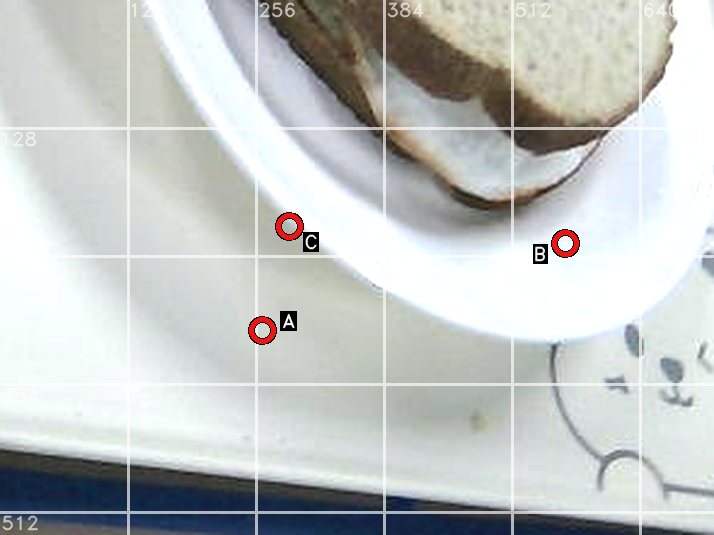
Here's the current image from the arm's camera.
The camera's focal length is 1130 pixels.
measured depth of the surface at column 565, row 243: 31.8 cm
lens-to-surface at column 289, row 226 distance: 28.0 cm
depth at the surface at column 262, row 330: 26.7 cm
